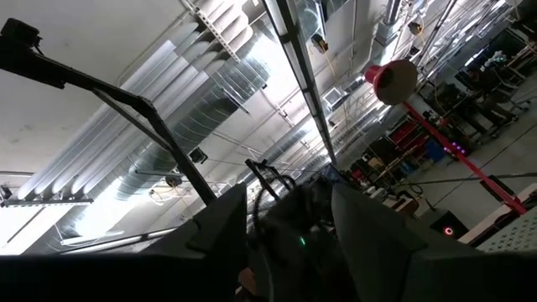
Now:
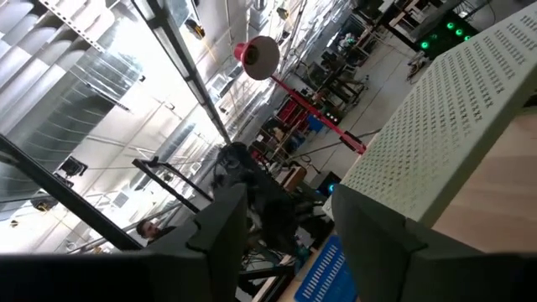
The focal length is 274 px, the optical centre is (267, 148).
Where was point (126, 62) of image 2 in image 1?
[254, 71]
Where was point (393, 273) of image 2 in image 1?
on the gripper
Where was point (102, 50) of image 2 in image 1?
[238, 60]
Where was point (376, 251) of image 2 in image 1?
on the gripper
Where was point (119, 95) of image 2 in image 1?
[243, 99]
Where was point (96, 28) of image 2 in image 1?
[238, 41]
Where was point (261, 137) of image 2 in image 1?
[367, 156]
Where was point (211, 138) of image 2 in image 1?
[316, 149]
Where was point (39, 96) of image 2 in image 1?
[186, 95]
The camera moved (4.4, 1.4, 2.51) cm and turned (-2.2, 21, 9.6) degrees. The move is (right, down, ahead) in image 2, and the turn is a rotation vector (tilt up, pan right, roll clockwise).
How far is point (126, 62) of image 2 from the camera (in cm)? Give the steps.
In image 1: (254, 71)
Lens distortion: small
With the camera's turn undone = (254, 71) rotated by (2.2, -21, -9.6) degrees = (130, 64)
Disparity in x = 130 - 126 = 4 px, too small to triangulate
Depth ≈ 261.7 cm
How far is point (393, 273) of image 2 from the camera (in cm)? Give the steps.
In image 1: it moves with the camera, so can't triangulate
Depth ≈ 6.3 cm
